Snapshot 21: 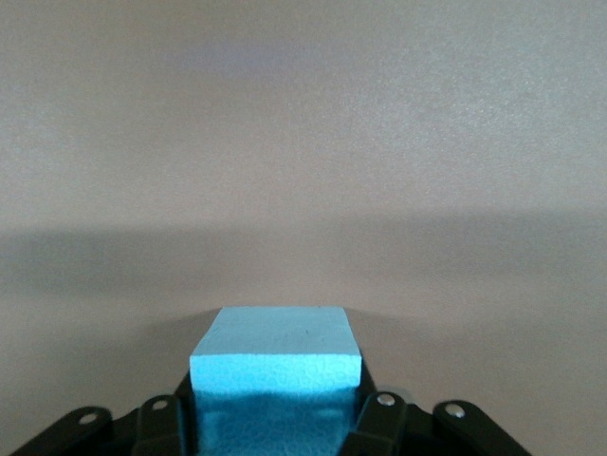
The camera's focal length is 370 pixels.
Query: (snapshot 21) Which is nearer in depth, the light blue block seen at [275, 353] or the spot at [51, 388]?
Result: light blue block seen at [275, 353]
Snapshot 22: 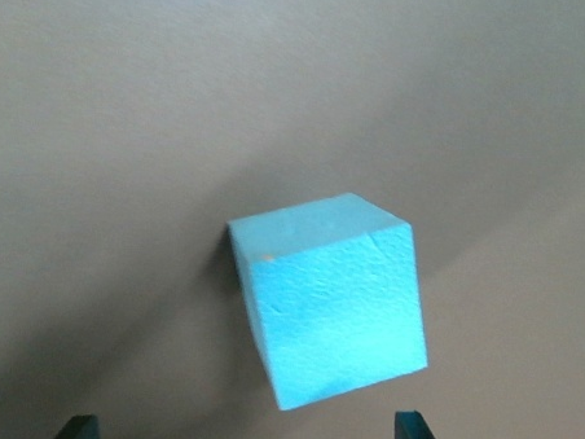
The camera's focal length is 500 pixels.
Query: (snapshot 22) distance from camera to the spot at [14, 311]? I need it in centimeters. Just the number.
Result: 21.1
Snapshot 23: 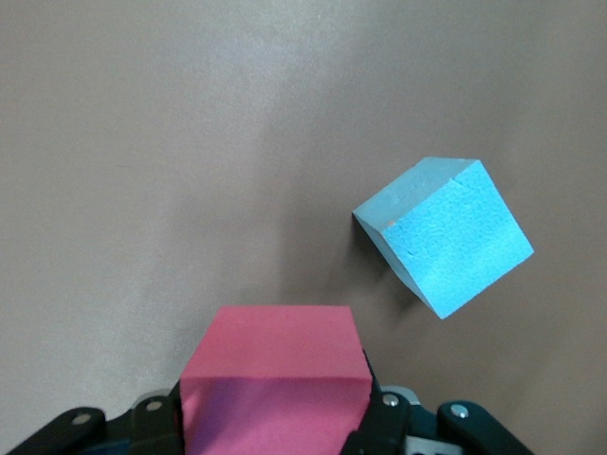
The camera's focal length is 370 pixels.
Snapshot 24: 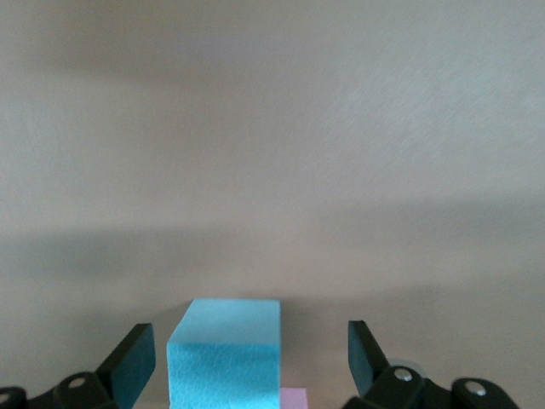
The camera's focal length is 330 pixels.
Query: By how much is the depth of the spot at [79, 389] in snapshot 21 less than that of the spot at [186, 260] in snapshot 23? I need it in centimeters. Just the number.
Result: 4.9
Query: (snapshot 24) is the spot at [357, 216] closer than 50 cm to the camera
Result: yes
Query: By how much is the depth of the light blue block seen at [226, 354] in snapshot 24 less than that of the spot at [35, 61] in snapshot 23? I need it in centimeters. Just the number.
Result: 3.9
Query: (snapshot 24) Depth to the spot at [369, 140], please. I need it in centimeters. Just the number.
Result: 21.5
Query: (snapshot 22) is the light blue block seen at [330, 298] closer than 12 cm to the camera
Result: no
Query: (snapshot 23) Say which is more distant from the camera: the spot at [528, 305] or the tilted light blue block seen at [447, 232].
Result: spot at [528, 305]
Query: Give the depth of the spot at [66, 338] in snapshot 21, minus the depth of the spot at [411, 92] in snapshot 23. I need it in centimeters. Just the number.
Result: -4.2
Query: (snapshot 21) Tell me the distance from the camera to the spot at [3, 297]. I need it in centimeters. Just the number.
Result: 17.7
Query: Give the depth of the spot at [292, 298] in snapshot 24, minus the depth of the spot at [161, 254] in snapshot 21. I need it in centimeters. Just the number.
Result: 4.9
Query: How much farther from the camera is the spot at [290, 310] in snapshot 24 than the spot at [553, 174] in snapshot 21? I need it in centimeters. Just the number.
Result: 5.2
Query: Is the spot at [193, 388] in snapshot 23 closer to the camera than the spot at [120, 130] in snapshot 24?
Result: yes
